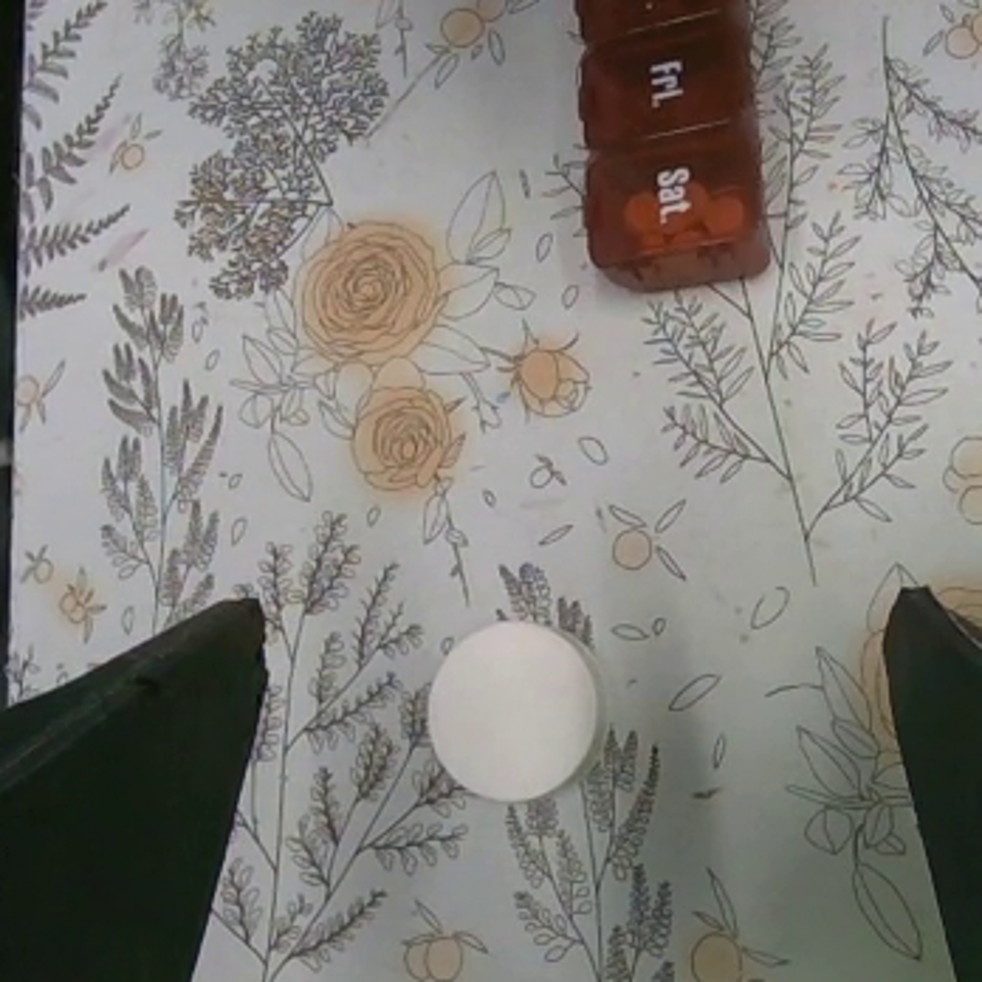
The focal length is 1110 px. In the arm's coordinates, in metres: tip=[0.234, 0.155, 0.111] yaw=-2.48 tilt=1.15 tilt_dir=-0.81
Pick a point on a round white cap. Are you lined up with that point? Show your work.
Round white cap: at (514, 712)
Spot straight below the gripper: (683, 688)
Error right in the picture ≈ -0.035 m
Error up in the picture ≈ -0.006 m
Picture right, in the arm's axes = (cos(yaw), sin(yaw)) = (cos(-2.48), sin(-2.48)) = (-0.789, -0.614)
Picture up, in the arm's axes = (-sin(yaw), cos(yaw)) = (0.614, -0.789)
Move = error right × picture right + error up × picture up = -0.035 × (-0.789, -0.614) + (-0.006) × (0.614, -0.789) = (0.024, 0.026) m
Goal = tip + move = (0.234, 0.155) + (0.024, 0.026) = (0.258, 0.181) m
Distance to move = √(0.024² + 0.026²) = 0.035 m
Lined up (within 0.02 m)? 0.035 ≥ 0.02, so no
